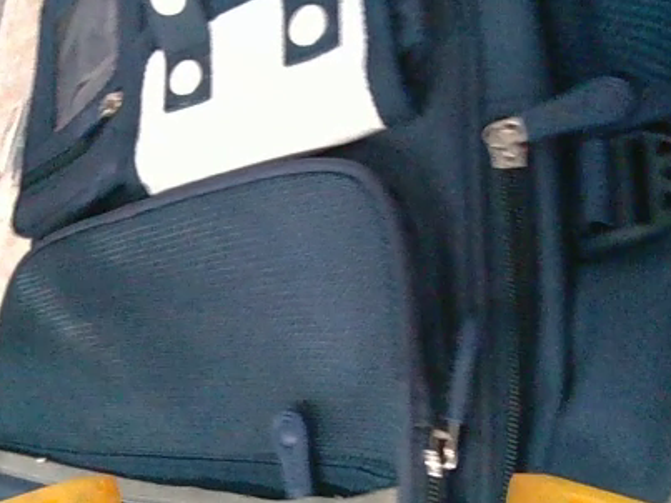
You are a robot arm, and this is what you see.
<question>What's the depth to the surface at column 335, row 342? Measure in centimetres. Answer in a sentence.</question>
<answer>Measured from the camera, the surface at column 335, row 342 is 19.7 cm away.</answer>
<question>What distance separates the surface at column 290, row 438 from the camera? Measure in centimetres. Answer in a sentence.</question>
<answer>The estimated depth of the surface at column 290, row 438 from the camera is 19.9 cm.</answer>
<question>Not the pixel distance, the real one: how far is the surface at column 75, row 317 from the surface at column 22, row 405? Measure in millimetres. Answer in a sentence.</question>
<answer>The distance from the surface at column 75, row 317 to the surface at column 22, row 405 is 52 mm.</answer>
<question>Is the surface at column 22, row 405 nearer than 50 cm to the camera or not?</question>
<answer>yep</answer>
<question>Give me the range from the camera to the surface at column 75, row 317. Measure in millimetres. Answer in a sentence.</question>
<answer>Along the camera's viewing axis, the surface at column 75, row 317 is 273 mm out.</answer>
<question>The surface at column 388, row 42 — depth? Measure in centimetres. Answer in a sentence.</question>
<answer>The surface at column 388, row 42 is at a depth of 20.2 cm.</answer>
